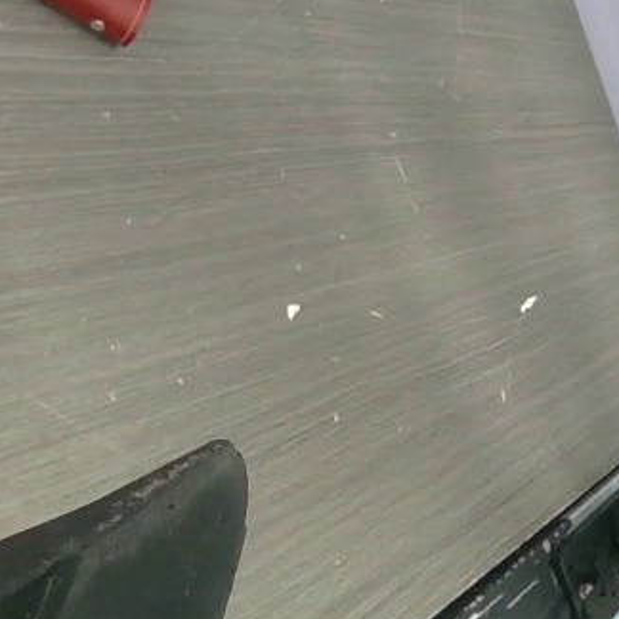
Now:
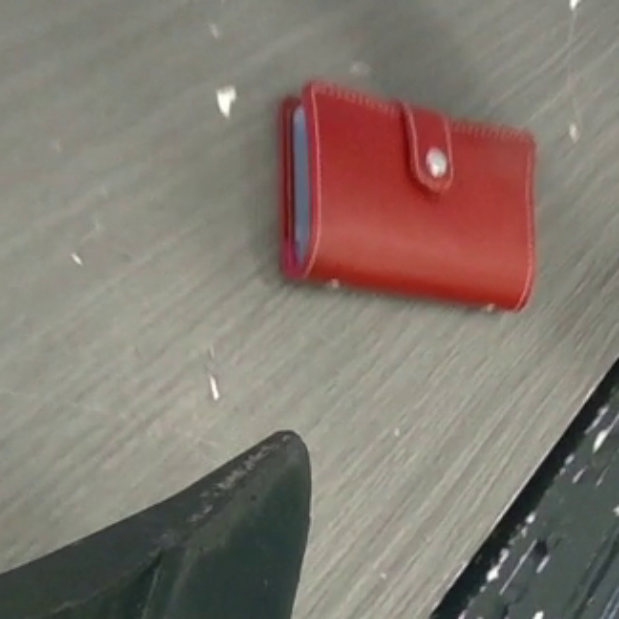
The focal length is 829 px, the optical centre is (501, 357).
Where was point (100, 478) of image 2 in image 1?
hidden
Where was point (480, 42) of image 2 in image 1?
[456, 319]
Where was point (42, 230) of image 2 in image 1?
[168, 357]
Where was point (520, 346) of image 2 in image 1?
[432, 531]
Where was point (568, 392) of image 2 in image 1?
[458, 575]
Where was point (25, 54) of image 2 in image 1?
[191, 251]
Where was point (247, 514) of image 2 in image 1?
on the gripper
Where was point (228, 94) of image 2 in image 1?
[295, 307]
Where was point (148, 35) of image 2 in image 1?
[260, 259]
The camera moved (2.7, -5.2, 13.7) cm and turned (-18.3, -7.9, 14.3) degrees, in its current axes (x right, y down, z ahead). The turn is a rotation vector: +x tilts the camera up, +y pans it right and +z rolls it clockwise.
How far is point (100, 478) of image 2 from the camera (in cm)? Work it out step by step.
Match in image 1: hidden, so can't triangulate
Estimated depth: about 24.4 cm
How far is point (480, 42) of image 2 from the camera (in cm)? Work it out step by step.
Match in image 1: (456, 319)
Lens distortion: small
With the camera's turn undone = (456, 319) rotated by (18.3, 7.9, -14.3) degrees = (528, 41)
Disparity in x = 528 - 480 = 48 px
Pixels from centre = 528 - 501 = 27 px
Depth = (focal length * move right - pixels from centre * move ahead) / disparity = (829 * 2.7 - 27 * 13.7) / 48 = (2238.3 - 369.9) / 48 = 1868.4 / 48 = 38.9 cm
